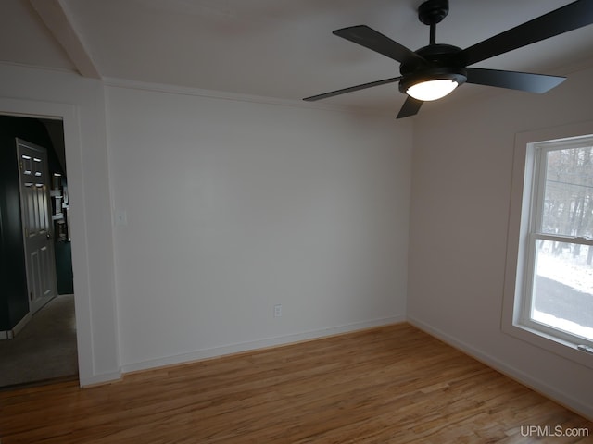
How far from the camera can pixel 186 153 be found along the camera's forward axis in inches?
104

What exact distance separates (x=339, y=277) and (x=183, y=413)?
1907mm

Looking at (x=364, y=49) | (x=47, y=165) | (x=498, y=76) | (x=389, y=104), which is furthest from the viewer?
(x=47, y=165)

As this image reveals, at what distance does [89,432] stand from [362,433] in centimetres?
178

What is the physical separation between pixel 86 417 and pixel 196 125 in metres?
2.36

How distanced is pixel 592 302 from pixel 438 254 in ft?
4.12

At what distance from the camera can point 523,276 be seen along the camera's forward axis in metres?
2.55

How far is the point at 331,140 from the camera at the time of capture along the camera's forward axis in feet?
10.4

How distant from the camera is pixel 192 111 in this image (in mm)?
2641

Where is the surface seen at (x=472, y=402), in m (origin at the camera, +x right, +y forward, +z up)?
(1.32, 2.26, -1.36)

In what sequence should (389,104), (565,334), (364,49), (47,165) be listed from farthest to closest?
(47,165) → (389,104) → (565,334) → (364,49)

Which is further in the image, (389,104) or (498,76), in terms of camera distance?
(389,104)

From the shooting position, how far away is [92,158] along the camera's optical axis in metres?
2.32

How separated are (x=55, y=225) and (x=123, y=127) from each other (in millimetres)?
3096

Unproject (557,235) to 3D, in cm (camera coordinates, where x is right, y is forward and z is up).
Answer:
(205, 237, -11)

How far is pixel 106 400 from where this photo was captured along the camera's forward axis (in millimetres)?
2260

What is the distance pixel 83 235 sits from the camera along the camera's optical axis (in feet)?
7.64

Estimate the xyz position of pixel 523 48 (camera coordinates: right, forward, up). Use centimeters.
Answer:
(145, 192, 111)

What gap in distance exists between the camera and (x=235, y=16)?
1.57 metres

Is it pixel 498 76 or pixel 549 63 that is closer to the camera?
pixel 498 76

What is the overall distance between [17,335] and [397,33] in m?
4.56

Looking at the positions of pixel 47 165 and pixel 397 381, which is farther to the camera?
pixel 47 165

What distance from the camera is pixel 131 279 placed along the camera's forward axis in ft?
8.41
